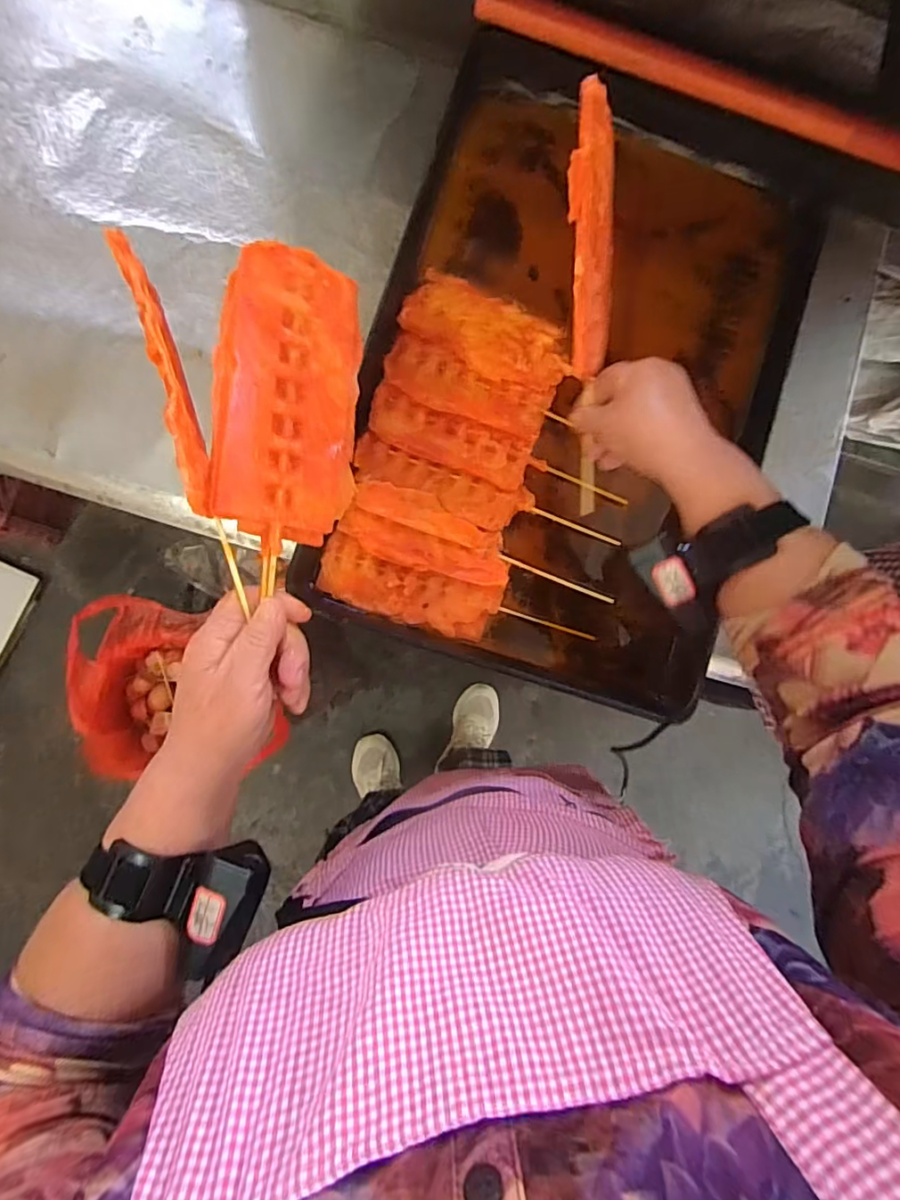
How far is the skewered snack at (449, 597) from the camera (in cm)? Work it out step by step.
Edges: (326, 544), (593, 641)
True span ≈ 28.1 cm
Span in the image = √((593 - 326)² + (641 - 544)²) = 284 px
Focal length ≈ 570 px
Distance from the camera = focal length · true span / span in the image = 570 · 28.1 / 284 = 56.4 cm
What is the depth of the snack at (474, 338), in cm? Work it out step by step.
Edges: (409, 295), (566, 375)
True span ≈ 18.0 cm
Span in the image = √((566 - 409)² + (375 - 295)²) = 176 px
Distance from the camera = focal length · true span / span in the image = 570 · 18.0 / 176 = 58.3 cm
